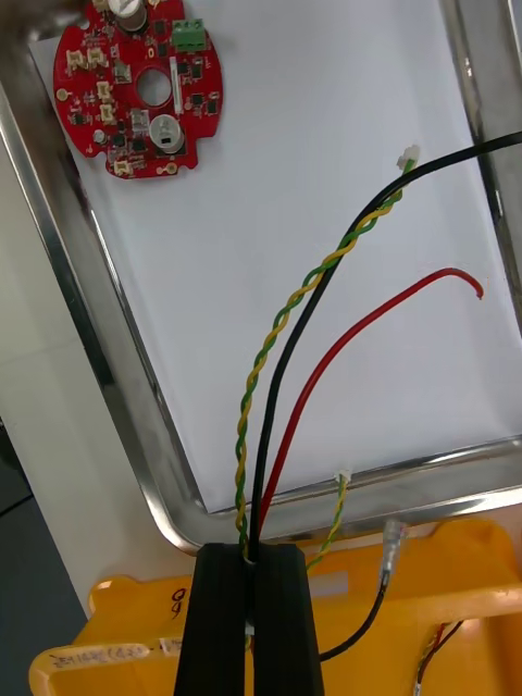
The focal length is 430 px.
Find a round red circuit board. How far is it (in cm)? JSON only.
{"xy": [137, 94], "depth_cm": 22.9}
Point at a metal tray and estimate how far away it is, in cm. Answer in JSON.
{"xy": [97, 358], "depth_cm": 24.2}
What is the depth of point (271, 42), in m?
0.222
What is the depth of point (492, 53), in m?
0.198
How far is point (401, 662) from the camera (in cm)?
29.5
